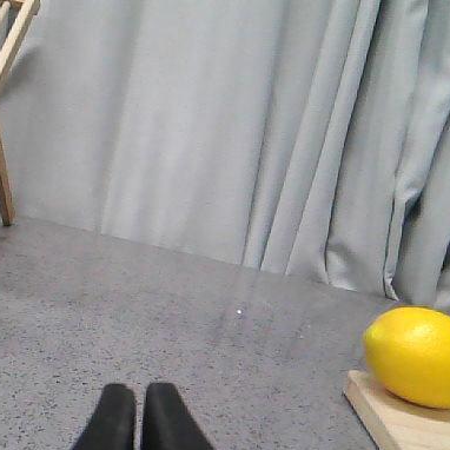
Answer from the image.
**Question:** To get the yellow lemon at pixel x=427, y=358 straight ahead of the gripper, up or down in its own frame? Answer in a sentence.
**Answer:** Shift down.

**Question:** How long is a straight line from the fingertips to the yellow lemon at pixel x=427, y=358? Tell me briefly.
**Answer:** Approximately 318 millimeters.

